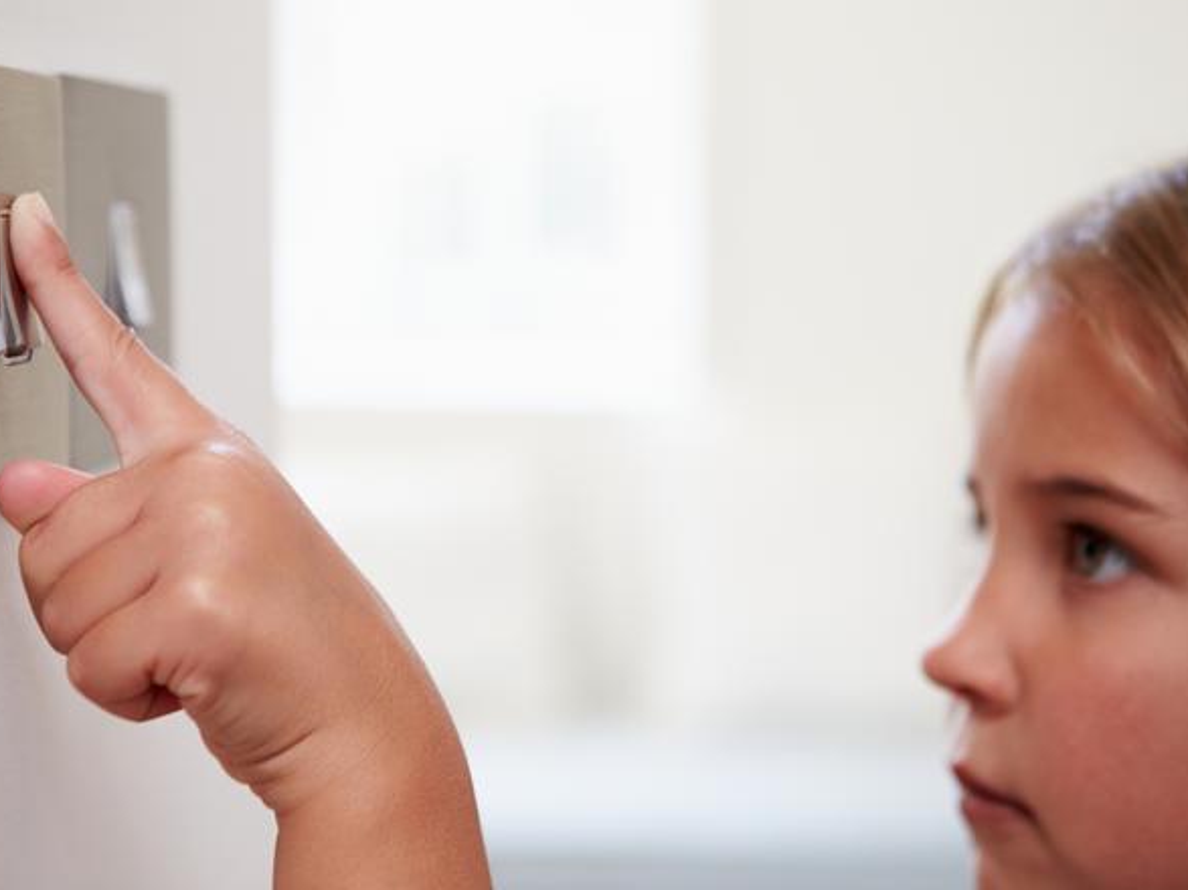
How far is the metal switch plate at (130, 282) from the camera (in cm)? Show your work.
Edges: (103, 81), (111, 465)
True size ~ 11.0 cm
Size in pixels = sqrt((111 - 103)**2 + (465 - 81)**2) = 384 px
Focal length ~ 1810 px
Distance from the camera = focal length * true size / size in pixels = 1810 * 11.0 / 384 = 51.8 cm
